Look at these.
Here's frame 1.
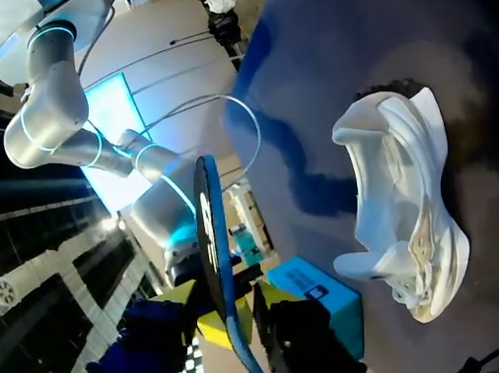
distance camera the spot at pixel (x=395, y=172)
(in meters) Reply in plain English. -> Its depth is about 0.20 m.
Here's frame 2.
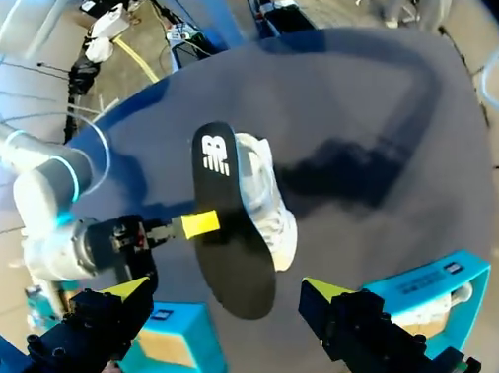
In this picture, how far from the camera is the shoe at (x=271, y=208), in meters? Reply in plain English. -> Looks like 0.33 m.
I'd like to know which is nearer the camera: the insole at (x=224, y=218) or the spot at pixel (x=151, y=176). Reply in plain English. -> The insole at (x=224, y=218), it seems.
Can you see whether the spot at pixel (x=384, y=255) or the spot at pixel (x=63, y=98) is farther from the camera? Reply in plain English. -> The spot at pixel (x=63, y=98) sits farther back.
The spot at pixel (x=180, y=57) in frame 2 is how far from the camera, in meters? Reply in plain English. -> It's roughly 0.97 m from the lens.
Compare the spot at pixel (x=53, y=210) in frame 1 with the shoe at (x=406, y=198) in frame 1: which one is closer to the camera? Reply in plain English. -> The shoe at (x=406, y=198) in frame 1, I think.
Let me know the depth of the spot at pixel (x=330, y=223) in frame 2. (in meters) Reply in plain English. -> It's roughly 0.43 m from the lens.
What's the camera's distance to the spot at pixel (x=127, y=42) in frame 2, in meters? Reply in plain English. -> Estimated at 1.46 m.
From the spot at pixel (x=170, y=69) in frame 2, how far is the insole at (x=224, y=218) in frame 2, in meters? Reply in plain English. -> Around 1.57 m, point to point.
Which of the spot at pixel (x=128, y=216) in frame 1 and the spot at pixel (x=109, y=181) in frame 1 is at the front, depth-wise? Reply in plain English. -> Should be the spot at pixel (x=109, y=181) in frame 1.
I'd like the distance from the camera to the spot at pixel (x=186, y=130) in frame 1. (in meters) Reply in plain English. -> That's 2.05 m.
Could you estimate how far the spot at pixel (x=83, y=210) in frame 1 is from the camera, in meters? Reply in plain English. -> Somewhere near 4.19 m.
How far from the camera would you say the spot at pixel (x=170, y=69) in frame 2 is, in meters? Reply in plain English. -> About 1.35 m.
